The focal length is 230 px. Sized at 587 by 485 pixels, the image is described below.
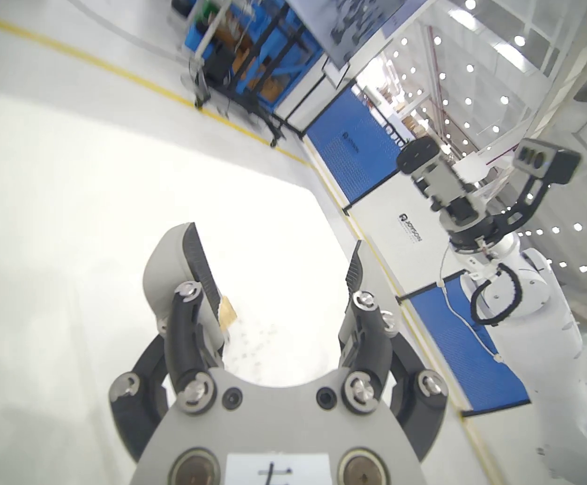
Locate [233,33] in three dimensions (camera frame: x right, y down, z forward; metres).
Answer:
(-0.649, -2.268, 2.304)

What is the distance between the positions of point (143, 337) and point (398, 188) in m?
3.192

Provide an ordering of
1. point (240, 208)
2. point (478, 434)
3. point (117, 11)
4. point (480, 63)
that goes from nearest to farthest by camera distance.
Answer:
point (240, 208)
point (117, 11)
point (478, 434)
point (480, 63)

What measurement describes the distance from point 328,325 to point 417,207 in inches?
112.66

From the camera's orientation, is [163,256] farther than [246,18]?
No

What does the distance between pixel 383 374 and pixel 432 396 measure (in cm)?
1.7

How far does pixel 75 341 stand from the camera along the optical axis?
0.163 m

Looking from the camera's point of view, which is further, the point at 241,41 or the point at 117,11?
the point at 241,41

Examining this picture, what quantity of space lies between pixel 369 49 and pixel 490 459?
524.5cm

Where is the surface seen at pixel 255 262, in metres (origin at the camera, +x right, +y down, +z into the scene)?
(-0.062, 0.033, 0.367)

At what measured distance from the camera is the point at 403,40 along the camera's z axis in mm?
4402

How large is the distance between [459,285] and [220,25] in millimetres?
3888

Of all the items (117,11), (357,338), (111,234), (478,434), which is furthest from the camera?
(478,434)

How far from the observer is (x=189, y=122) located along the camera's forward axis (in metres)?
1.691

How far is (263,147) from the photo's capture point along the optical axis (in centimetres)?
246.3

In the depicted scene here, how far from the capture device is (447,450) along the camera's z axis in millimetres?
1979

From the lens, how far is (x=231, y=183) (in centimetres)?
43.1

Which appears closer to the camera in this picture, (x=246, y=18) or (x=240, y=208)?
(x=240, y=208)

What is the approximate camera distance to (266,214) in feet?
1.533

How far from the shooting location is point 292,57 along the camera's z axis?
227.5 centimetres

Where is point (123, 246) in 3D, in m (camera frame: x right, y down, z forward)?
(-0.181, 0.005, 0.227)

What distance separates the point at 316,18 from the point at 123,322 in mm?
2442

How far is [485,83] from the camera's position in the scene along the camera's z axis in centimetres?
427.0
